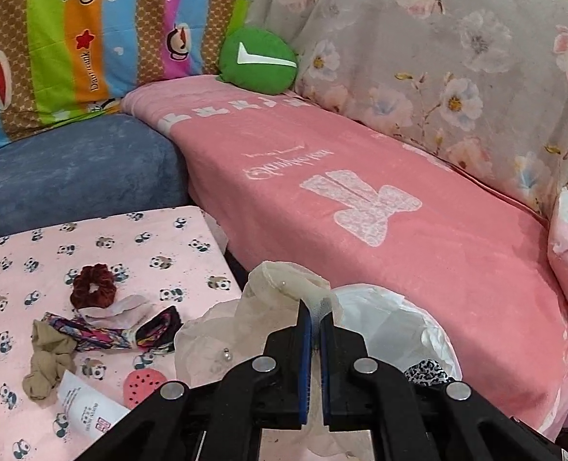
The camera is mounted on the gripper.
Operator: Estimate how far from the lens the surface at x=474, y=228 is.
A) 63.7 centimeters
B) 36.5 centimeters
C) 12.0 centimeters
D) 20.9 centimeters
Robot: A) 63.7 centimeters
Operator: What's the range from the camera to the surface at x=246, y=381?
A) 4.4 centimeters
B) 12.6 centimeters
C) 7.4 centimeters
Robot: C) 7.4 centimeters
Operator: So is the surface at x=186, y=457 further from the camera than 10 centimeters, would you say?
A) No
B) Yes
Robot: A) No
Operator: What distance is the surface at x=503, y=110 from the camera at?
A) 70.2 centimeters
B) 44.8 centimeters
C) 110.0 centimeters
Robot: A) 70.2 centimeters
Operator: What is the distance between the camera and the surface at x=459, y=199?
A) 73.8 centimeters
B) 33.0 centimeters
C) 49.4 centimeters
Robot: A) 73.8 centimeters
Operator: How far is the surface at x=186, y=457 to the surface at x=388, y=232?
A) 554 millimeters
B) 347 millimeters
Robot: A) 554 millimeters
